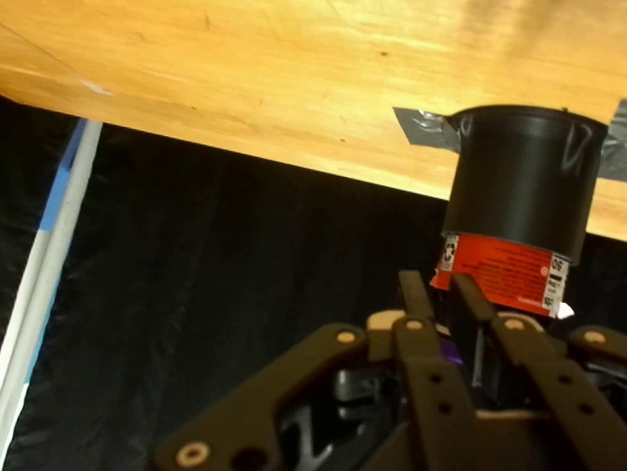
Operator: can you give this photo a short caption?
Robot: robot gripper near a container by a wooden board
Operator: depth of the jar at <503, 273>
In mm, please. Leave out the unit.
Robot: 248
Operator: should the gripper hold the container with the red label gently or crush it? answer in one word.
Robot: gently
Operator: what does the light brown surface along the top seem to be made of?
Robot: it looks like it's made of wood.
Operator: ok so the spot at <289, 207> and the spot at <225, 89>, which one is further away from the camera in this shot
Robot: spot at <289, 207>
